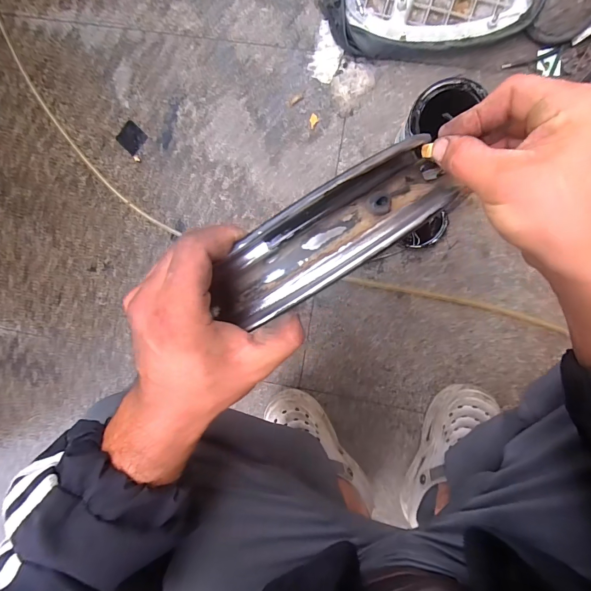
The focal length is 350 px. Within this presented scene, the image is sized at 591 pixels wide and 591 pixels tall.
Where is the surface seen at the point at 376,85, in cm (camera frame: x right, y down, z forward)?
(13.5, -35.1, 58.4)

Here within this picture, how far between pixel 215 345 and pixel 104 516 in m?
0.13

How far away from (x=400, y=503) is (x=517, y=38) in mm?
829

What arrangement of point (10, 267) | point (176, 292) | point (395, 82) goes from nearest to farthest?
1. point (176, 292)
2. point (395, 82)
3. point (10, 267)

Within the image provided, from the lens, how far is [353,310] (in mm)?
654

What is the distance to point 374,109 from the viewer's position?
592mm

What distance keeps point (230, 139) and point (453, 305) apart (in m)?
0.50

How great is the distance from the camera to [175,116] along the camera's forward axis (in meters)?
0.64

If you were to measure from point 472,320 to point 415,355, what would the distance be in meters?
0.12

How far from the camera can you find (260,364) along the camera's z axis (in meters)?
0.21

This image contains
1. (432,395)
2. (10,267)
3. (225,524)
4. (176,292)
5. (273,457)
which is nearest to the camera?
(176,292)

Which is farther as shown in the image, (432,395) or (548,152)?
(432,395)

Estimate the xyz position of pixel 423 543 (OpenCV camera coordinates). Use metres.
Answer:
(0.146, 0.282, 0.398)

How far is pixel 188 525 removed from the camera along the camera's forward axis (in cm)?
25.9

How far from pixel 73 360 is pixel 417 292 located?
713mm

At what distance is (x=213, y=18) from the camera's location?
60.1cm

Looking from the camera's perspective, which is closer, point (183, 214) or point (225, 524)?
point (225, 524)

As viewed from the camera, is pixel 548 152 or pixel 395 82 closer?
pixel 548 152

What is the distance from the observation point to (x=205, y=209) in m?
0.66

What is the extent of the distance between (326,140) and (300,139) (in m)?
0.05

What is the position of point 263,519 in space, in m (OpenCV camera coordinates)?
(-0.034, 0.233, 0.364)

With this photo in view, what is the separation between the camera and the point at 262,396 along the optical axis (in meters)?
0.70

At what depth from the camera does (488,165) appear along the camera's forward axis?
20.8 cm
